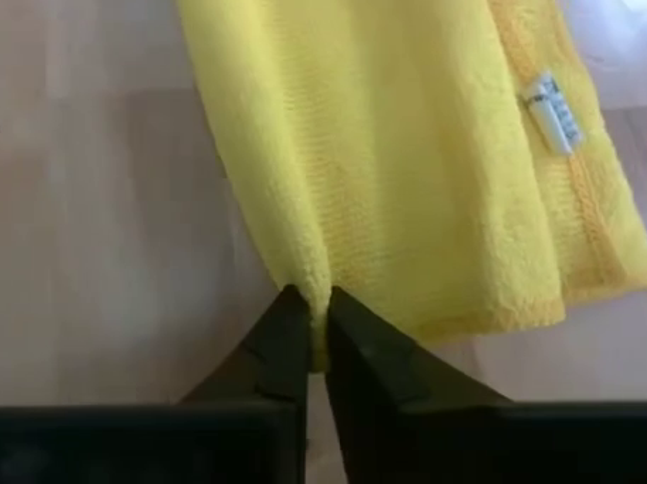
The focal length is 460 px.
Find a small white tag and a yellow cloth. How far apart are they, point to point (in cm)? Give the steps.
Small white tag: pixel (545, 102), depth ~ 12.0 cm
Yellow cloth: pixel (416, 205), depth ~ 11.6 cm
Offset in the image plane ~ 4.5 cm
Depth offset = 12.0 - 11.6 = 0.4 cm
Straight-line distance = sqrt(offset in the image plane**2 + depth offset**2) = sqrt(4.5**2 + 0.4**2) = 4.5 cm
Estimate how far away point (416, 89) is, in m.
0.12
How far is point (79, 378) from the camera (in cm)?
10.2
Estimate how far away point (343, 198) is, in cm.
11.5
